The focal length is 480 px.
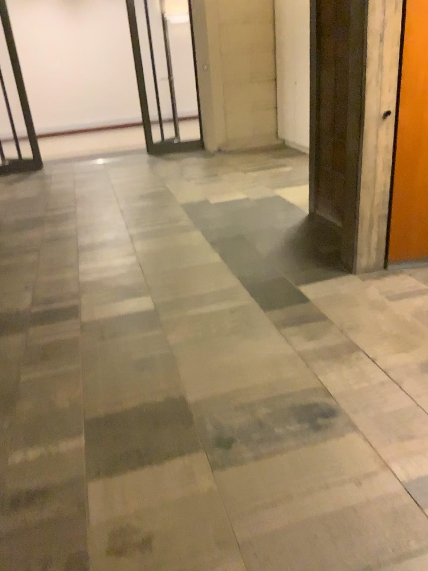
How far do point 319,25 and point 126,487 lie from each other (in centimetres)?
342

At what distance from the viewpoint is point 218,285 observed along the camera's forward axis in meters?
3.16

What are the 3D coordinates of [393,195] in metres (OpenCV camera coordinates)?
(1.10, -0.55, 2.95)

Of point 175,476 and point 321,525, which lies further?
point 175,476

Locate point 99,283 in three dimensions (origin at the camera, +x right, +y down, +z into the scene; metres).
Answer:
(-0.81, -0.02, 3.38)

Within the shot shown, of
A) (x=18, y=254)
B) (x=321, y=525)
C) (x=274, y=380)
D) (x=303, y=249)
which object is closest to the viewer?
(x=321, y=525)

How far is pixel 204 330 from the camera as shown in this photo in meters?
2.65

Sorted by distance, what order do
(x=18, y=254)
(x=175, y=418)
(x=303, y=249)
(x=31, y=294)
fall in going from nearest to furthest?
(x=175, y=418) → (x=31, y=294) → (x=303, y=249) → (x=18, y=254)

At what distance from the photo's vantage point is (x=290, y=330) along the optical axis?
8.58ft

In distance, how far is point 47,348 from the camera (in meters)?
2.63

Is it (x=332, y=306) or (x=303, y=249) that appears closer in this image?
(x=332, y=306)

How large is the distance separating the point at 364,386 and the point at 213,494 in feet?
2.81

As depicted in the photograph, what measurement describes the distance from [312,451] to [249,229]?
98.5 inches

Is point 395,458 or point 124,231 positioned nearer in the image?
point 395,458

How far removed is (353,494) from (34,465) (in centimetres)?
118

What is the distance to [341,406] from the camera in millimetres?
2028

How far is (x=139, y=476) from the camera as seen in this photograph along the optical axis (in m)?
1.78

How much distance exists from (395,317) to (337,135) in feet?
5.46

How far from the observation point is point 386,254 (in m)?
3.14

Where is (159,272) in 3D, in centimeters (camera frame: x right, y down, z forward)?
(-38, -10, 342)

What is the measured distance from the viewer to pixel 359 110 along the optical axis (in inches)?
106

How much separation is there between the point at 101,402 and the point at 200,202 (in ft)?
9.87

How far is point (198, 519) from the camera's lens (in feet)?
5.24
